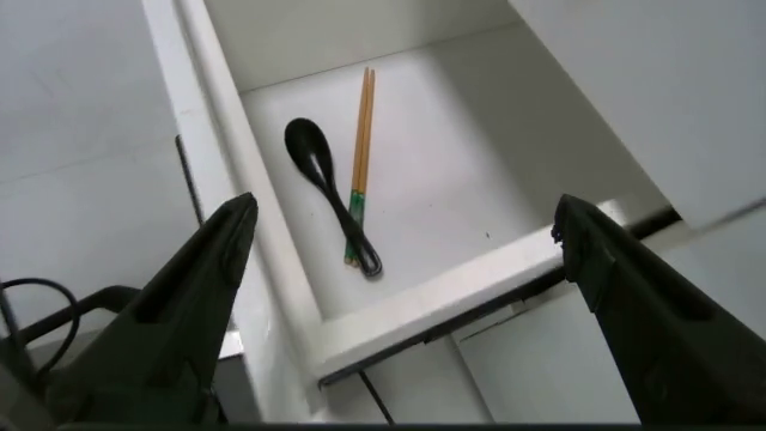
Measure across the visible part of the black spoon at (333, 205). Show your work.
Physical size ≈ 16.7 cm
Opposite edges: (295, 119), (365, 276)
Apparent size = √((365 - 295)² + (276 - 119)²) = 172 px
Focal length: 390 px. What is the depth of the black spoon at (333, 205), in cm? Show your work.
Depth = focal length · physical size / apparent size = 390 · 16.7 / 172 = 37.9 cm
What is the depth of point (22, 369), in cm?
40.5
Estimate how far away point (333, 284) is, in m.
0.351
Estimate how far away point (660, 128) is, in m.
0.193
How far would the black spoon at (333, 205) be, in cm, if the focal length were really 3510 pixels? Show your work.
Depth = focal length · physical size / apparent size = 3510 · 16.7 / 172 = 340.8 cm
